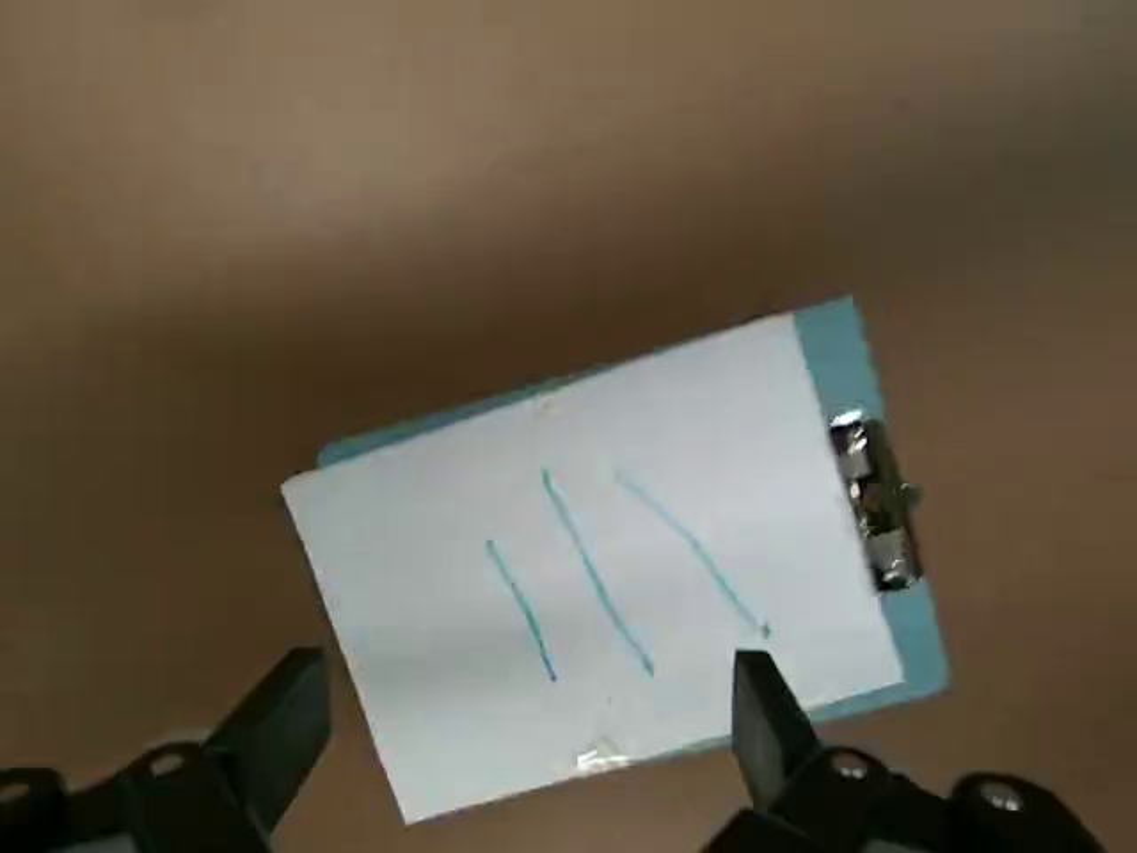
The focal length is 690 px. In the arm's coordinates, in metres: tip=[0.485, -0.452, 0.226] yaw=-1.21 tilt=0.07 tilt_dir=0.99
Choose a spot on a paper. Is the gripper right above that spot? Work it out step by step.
Paper: at (546, 569)
Going straight down, the gripper lands at: (582, 499)
Offset right in the picture ≈ -0.021 m
Offset up in the picture ≈ -0.040 m
Picture right, in the arm's axes = (cos(yaw), sin(yaw)) = (cos(-1.21), sin(-1.21)) = (0.353, -0.936)
Picture up, in the arm's axes = (-sin(yaw), cos(yaw)) = (0.936, 0.353)
Move = offset right × picture right + offset up × picture up = -0.021 × (0.353, -0.936) + (-0.040) × (0.936, 0.353) = (-0.045, 0.006) m
New position = tip + move = (0.485, -0.452) + (-0.045, 0.006) = (0.440, -0.446) m
Length of the move = √((-0.045)² + 0.006²) = 0.045 m
Lined up (within 0.02 m)? 0.045 ≥ 0.02, so no
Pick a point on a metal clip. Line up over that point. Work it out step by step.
Metal clip: at (882, 498)
Going straight down, the gripper lands at: (582, 499)
Offset right in the picture ≈ 0.161 m
Offset up in the picture ≈ 0.001 m
Picture right, in the arm's axes = (cos(yaw), sin(yaw)) = (cos(-1.21), sin(-1.21)) = (0.353, -0.936)
Picture up, in the arm's axes = (-sin(yaw), cos(yaw)) = (0.936, 0.353)
Move = offset right × picture right + offset up × picture up = 0.161 × (0.353, -0.936) + 0.001 × (0.936, 0.353) = (0.058, -0.150) m
New position = tip + move = (0.485, -0.452) + (0.058, -0.150) = (0.543, -0.602) m
Length of the move = √(0.058² + (-0.150)²) = 0.161 m
Lined up already (within 0.02 m)? 0.161 ≥ 0.02, so no
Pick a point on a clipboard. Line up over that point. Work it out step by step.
Clipboard: at (830, 333)
Going straight down, the gripper lands at: (582, 499)
Offset right in the picture ≈ 0.134 m
Offset up in the picture ≈ 0.091 m
Picture right, in the arm's axes = (cos(yaw), sin(yaw)) = (cos(-1.21), sin(-1.21)) = (0.353, -0.936)
Picture up, in the arm's axes = (-sin(yaw), cos(yaw)) = (0.936, 0.353)
Move = offset right × picture right + offset up × picture up = 0.134 × (0.353, -0.936) + 0.091 × (0.936, 0.353) = (0.132, -0.093) m
New position = tip + move = (0.485, -0.452) + (0.132, -0.093) = (0.617, -0.545) m
Length of the move = √(0.132² + (-0.093)²) = 0.161 m
Lined up already (within 0.02 m)? 0.161 ≥ 0.02, so no
